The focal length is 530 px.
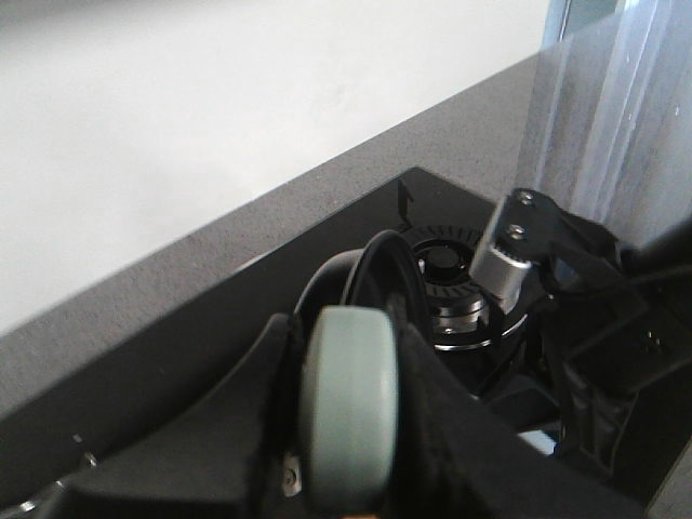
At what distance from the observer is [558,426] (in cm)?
30.2

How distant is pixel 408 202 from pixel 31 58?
16.20 inches

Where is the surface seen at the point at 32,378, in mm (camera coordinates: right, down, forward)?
(-292, 133, 497)

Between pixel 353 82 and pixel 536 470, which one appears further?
pixel 353 82

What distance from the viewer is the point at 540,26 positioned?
985mm

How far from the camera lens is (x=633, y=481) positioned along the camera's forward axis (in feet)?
1.248

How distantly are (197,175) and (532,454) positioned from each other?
582 millimetres

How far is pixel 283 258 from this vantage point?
0.598 metres

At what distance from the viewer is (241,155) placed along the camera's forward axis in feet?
2.104

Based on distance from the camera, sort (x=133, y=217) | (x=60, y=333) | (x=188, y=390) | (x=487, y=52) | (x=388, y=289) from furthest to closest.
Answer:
1. (x=487, y=52)
2. (x=133, y=217)
3. (x=60, y=333)
4. (x=188, y=390)
5. (x=388, y=289)

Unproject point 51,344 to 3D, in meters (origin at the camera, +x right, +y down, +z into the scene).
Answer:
(-0.292, 0.107, 0.528)

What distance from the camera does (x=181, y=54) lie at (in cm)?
53.0

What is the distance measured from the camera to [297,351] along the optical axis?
11.3cm

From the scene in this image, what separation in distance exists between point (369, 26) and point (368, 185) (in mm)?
205

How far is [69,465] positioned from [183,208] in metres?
0.290

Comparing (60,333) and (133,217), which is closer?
(60,333)

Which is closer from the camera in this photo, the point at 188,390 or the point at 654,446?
the point at 654,446

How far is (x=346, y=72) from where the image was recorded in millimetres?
699

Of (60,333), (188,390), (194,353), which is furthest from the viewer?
(60,333)

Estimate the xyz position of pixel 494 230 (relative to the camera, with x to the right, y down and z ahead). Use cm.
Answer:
(7.2, -0.2, 25.7)

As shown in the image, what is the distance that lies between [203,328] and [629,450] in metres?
0.381

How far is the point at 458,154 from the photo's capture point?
75.3cm

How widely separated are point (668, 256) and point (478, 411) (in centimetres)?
20.7
